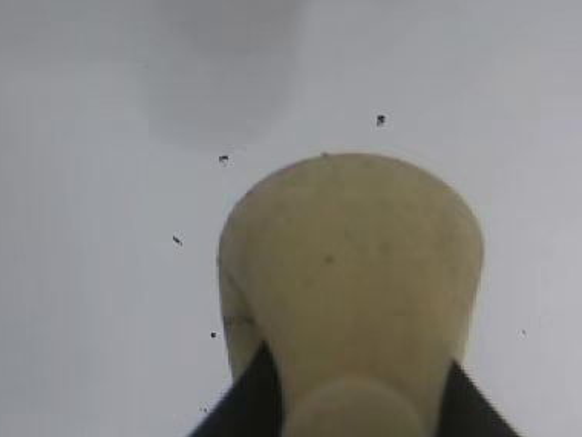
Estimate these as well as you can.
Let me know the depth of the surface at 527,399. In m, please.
Close to 0.25 meters.
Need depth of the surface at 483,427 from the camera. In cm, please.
9 centimeters from the camera.
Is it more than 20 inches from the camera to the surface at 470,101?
no
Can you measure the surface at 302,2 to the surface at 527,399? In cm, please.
The distance is about 14 centimeters.
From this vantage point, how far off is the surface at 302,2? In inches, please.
It's 8 inches away.
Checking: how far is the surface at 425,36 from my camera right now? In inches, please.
8 inches, roughly.
